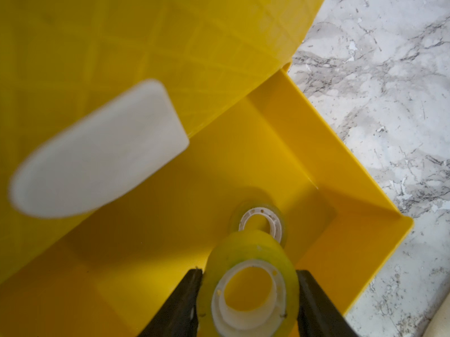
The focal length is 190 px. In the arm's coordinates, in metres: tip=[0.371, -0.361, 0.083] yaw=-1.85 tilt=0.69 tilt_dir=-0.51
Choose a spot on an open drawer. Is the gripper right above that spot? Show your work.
Open drawer: pixel (339, 163)
Spot straight below the gripper: (232, 252)
Error right in the picture: about 0.070 m
Error up in the picture: about 0.062 m
Picture right, in the arm's axes = (cos(yaw), sin(yaw)) = (cos(-1.85), sin(-1.85)) = (-0.276, -0.961)
Picture up, in the arm's axes = (-sin(yaw), cos(yaw)) = (0.961, -0.276)
Move = error right * picture right + error up * picture up = 0.070 * (-0.276, -0.961) + 0.062 * (0.961, -0.276) = (0.040, -0.084) m
New position = tip + move = (0.371, -0.361) + (0.040, -0.084) = (0.411, -0.445) m
Distance to move = sqrt(0.040^2 + (-0.084)^2) = 0.093 m
Lined up (within 0.02 m)? 0.093 >= 0.02, so no
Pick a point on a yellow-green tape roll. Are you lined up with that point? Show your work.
Yellow-green tape roll: pixel (245, 245)
Spot straight below the gripper: (232, 252)
Error right in the picture: about -0.004 m
Error up in the picture: about 0.019 m
Picture right, in the arm's axes = (cos(yaw), sin(yaw)) = (cos(-1.85), sin(-1.85)) = (-0.276, -0.961)
Picture up, in the arm's axes = (-sin(yaw), cos(yaw)) = (0.961, -0.276)
Move = error right * picture right + error up * picture up = -0.004 * (-0.276, -0.961) + 0.019 * (0.961, -0.276) = (0.019, -0.001) m
New position = tip + move = (0.371, -0.361) + (0.019, -0.001) = (0.390, -0.362) m
Distance to move = sqrt(0.019^2 + (-0.001)^2) = 0.019 m
Lined up (within 0.02 m)? 0.019 < 0.02, so yes
